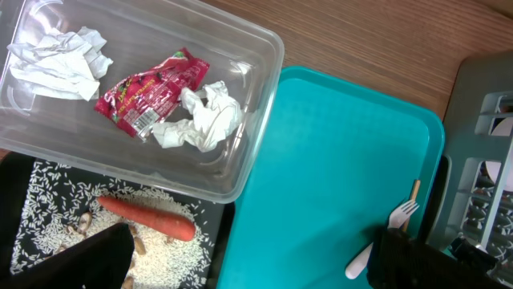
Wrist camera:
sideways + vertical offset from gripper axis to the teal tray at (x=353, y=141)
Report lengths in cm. 14.9 centimetres right, 9.9 centimetres down.
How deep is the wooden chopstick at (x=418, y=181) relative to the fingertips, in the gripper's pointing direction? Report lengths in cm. 28.2 centimetres.
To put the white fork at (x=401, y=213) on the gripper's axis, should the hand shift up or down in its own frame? Down.
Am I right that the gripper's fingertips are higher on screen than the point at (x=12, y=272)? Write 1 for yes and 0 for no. 1.
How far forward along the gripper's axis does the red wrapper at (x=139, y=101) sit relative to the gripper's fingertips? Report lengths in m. 0.242 metres.
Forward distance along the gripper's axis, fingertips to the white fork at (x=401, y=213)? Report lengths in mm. 257 millimetres.
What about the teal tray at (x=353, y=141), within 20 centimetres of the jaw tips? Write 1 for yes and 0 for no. 0
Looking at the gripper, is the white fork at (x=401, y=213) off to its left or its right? Right.
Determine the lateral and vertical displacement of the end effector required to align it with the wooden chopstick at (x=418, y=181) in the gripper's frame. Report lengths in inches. 10.3 inches right, 6.5 inches down.
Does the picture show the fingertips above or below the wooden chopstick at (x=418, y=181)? Below.
